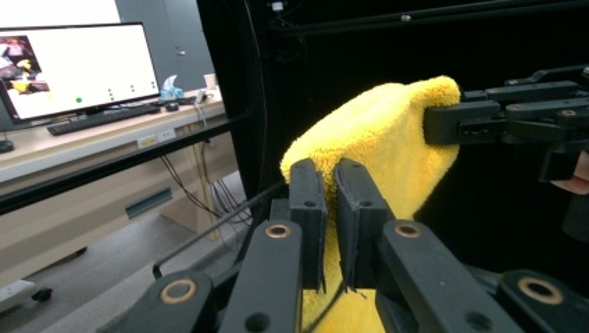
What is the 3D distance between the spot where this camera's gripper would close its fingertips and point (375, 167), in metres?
0.028

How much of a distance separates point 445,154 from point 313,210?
0.150 meters

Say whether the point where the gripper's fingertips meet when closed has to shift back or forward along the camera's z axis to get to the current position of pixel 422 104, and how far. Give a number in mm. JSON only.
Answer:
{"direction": "forward", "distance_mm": 68}

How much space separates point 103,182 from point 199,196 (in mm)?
452

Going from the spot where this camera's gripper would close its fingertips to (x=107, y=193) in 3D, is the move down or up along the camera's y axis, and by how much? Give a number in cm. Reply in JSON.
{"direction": "down", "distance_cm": 10.1}

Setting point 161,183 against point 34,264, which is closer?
point 34,264

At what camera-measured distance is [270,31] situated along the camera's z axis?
1.234m

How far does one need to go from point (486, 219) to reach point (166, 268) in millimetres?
1414

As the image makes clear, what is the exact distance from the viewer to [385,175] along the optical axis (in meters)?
0.138

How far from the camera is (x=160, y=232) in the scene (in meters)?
1.794

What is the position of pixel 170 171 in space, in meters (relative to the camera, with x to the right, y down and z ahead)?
(-0.570, 0.021, 1.375)

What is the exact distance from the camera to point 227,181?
1777 millimetres

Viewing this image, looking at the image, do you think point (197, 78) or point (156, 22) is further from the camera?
point (197, 78)

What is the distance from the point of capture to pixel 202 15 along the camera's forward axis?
1.098 meters

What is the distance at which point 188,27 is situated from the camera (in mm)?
4452

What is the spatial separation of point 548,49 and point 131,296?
1757 millimetres

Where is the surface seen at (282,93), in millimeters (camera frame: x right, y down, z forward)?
(-54, -322, 1328)

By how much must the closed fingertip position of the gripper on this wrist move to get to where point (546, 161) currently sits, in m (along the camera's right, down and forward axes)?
(0.137, -0.010, 0.061)

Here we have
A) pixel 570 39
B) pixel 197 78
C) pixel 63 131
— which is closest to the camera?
pixel 570 39

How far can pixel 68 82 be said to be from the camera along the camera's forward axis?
1301 mm

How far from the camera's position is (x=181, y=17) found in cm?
433.8

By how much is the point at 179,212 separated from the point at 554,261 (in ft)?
5.617

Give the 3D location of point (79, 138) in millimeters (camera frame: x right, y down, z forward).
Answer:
(-806, -108, 1121)

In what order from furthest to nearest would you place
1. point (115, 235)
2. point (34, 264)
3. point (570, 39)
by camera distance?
point (115, 235) > point (34, 264) > point (570, 39)

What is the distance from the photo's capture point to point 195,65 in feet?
15.292

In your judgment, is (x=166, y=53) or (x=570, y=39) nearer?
(x=570, y=39)

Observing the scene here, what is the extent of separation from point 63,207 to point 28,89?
53.3 cm
